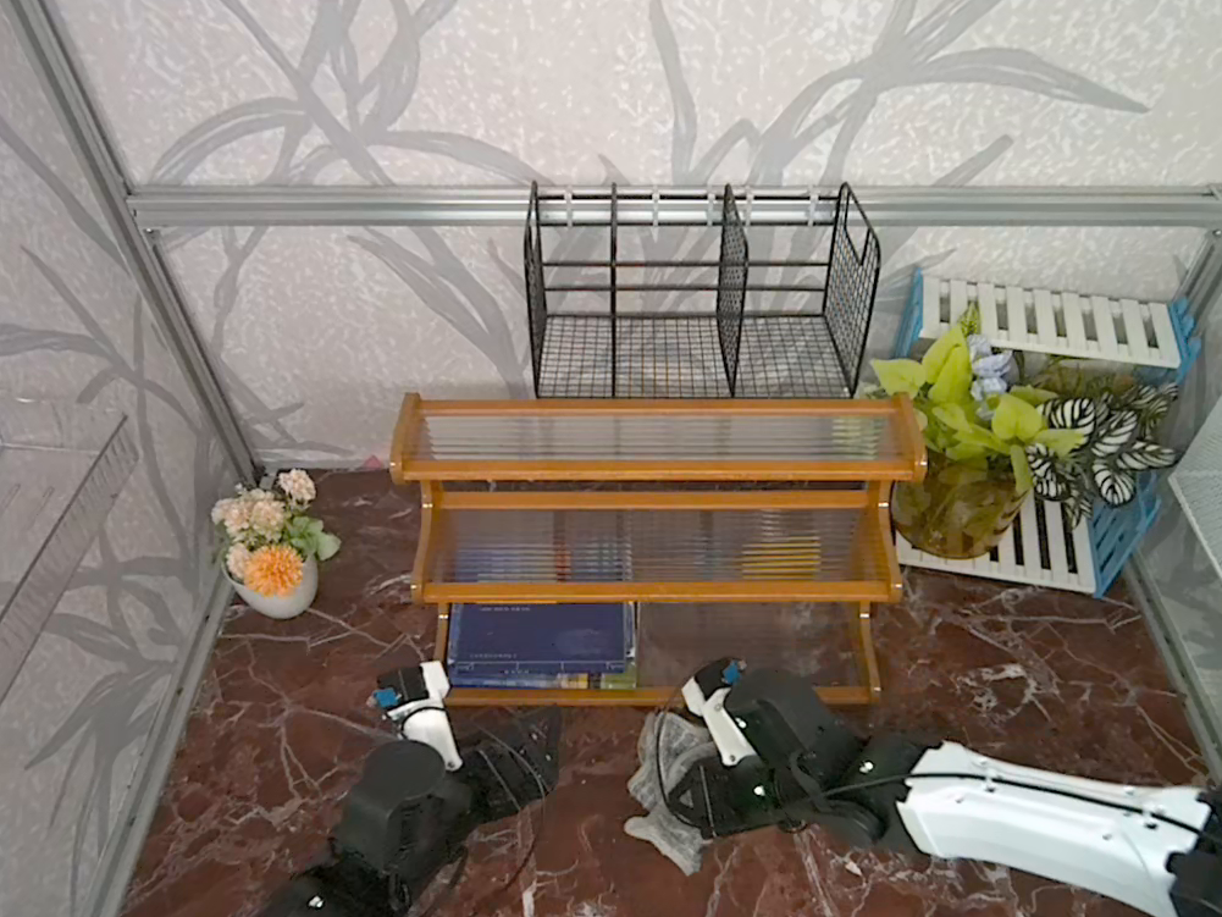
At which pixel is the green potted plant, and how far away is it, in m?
(978, 440), 0.925 m
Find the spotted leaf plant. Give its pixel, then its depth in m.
(1121, 445), 0.900 m
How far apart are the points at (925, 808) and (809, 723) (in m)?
0.110
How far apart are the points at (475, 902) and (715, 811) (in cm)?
28.2
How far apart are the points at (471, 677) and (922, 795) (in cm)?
53.4
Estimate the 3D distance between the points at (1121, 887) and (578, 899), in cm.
51.4
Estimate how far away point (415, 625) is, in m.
1.072
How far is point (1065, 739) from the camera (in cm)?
97.9
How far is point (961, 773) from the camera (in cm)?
58.8
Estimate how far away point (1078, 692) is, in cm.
101.4
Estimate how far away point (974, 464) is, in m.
1.012
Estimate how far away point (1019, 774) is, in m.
0.564
